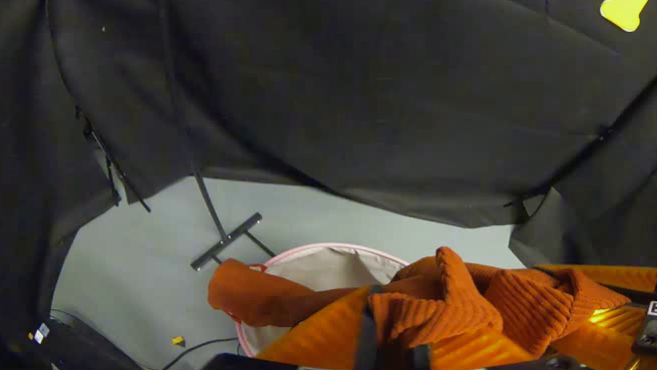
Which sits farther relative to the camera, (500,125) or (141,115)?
(141,115)

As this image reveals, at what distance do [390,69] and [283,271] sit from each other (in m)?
0.526

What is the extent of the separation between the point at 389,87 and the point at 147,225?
102.1 cm

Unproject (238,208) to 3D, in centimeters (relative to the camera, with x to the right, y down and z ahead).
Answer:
(-32.8, 10.4, 112.8)

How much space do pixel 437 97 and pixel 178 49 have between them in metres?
0.669

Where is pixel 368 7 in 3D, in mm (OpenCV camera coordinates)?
(62, -388, 526)

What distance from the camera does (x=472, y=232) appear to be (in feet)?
3.564

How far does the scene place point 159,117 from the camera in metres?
0.920

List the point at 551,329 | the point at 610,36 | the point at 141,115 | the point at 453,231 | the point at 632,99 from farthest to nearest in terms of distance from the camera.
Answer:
1. the point at 453,231
2. the point at 141,115
3. the point at 632,99
4. the point at 610,36
5. the point at 551,329

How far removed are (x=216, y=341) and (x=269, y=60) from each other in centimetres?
94.1

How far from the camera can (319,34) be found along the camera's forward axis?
1.956 ft

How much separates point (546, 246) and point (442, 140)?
2.160 ft

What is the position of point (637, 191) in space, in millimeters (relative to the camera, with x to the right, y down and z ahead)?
(966, 76, 664)

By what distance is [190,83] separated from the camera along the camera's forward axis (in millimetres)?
779

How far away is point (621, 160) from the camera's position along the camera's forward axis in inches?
27.84

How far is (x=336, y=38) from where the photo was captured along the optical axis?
0.600m

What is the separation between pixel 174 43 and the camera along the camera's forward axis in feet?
2.185

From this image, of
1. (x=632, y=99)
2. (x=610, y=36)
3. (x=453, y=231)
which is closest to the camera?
(x=610, y=36)

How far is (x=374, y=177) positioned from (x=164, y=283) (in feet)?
2.766

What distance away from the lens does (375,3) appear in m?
0.516

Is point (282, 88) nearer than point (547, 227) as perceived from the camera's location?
Yes

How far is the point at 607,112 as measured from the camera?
2.059ft

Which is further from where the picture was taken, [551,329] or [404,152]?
[404,152]
